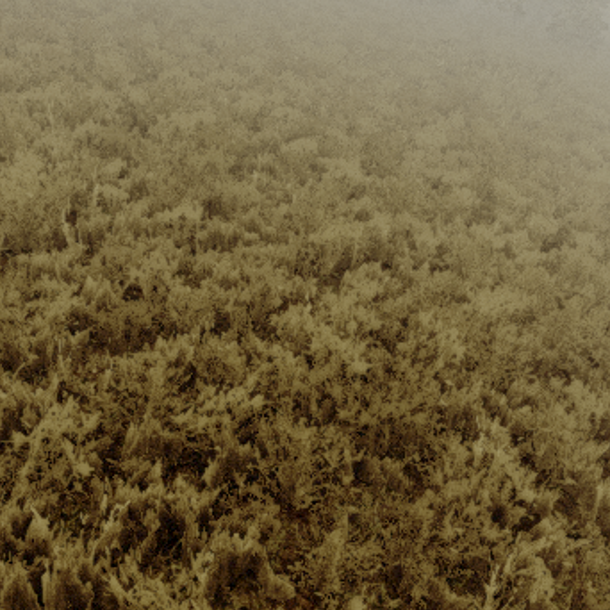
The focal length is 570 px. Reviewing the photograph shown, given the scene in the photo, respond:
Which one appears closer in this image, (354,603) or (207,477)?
(354,603)

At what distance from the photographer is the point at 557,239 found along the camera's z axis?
855cm

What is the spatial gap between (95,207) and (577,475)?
5341mm

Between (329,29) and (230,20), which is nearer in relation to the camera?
(230,20)

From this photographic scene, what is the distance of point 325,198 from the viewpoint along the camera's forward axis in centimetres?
708

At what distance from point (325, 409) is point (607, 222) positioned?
21.4ft

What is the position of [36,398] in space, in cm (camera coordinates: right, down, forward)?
(-186, 61, 415)

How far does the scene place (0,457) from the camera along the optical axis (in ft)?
12.7

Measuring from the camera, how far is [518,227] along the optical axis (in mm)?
8173

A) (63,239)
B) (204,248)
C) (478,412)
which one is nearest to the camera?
(478,412)

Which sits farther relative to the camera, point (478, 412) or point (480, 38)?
point (480, 38)

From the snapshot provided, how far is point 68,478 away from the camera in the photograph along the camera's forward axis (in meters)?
3.82

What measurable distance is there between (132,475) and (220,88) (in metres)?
8.65

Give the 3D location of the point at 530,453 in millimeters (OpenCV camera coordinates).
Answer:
(1830, 1156, 4878)

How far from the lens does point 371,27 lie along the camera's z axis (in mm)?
19520

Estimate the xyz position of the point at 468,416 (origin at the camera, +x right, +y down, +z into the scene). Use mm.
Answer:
(1380, 894, 5034)

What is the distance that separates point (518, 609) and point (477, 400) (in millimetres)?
1572

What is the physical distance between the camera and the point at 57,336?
4.65m

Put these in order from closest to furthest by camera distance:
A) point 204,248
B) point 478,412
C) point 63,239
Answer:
point 478,412 < point 63,239 < point 204,248

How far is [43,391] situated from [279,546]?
188cm

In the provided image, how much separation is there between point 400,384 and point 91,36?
10.7m

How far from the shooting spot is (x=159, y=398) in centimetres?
411

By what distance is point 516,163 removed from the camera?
9592 millimetres
